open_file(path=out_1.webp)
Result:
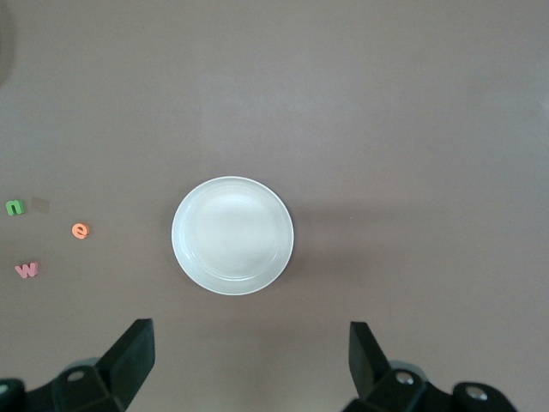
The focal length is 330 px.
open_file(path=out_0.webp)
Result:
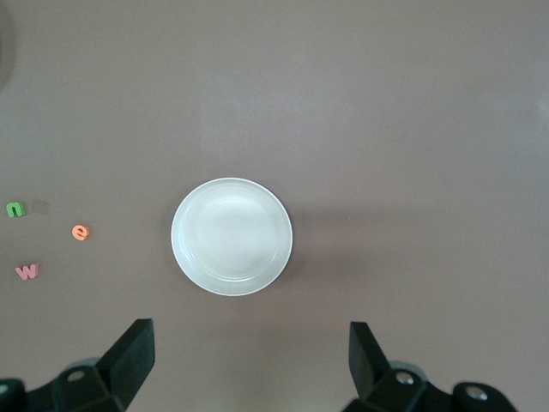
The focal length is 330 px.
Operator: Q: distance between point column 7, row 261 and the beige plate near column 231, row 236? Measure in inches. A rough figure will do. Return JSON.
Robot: {"answer_in": 16}
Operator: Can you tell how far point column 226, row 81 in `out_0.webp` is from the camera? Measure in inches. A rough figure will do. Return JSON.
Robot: {"answer_in": 21}
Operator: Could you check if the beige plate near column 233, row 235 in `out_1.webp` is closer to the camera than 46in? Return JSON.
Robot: {"answer": true}
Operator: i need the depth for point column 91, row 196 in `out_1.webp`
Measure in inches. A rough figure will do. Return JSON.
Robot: {"answer_in": 22}
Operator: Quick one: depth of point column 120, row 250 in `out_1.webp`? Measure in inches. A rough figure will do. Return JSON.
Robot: {"answer_in": 22}
